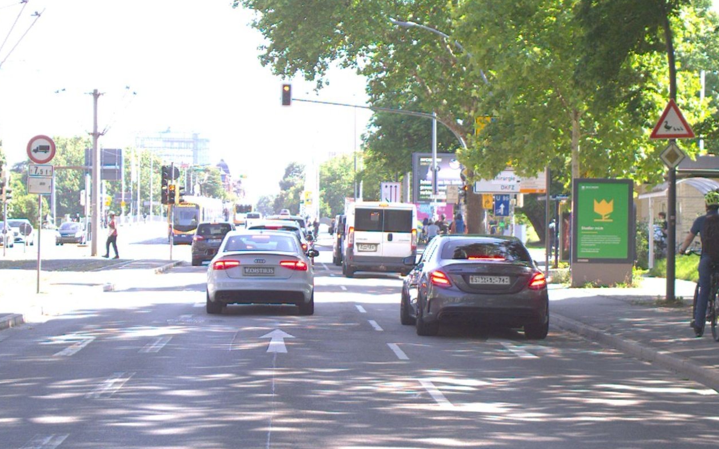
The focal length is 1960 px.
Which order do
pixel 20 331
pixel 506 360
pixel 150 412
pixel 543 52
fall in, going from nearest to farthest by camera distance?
1. pixel 150 412
2. pixel 506 360
3. pixel 20 331
4. pixel 543 52

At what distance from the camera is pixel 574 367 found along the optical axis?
22.1 meters

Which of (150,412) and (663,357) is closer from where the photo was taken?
(150,412)

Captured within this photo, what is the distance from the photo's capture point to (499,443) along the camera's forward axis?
14.1 m

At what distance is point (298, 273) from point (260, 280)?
619 millimetres

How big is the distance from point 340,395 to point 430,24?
163 ft

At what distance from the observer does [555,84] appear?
4784 cm

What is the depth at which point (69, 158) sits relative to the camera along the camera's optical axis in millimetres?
38592

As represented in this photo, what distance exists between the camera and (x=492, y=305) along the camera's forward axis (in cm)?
2622

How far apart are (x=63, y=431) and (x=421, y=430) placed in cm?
268

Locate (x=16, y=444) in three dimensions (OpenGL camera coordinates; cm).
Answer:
(-236, -151, -1339)

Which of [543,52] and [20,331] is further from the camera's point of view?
[543,52]

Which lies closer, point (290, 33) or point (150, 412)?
point (150, 412)

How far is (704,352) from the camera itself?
2350cm

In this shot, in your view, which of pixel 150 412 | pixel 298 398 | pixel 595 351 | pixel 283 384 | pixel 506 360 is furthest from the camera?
pixel 595 351

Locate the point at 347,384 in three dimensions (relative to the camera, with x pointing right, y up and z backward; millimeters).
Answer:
(-110, -1529, -18767)

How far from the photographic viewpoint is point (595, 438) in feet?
48.3

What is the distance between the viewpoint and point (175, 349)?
24183 millimetres

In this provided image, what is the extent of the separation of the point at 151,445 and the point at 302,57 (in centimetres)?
5731

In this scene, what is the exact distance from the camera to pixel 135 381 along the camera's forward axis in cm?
1917

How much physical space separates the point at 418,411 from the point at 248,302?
51.6 ft

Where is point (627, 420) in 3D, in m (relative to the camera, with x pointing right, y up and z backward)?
(2.19, -1.59, -16.08)

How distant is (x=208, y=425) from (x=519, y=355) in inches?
390
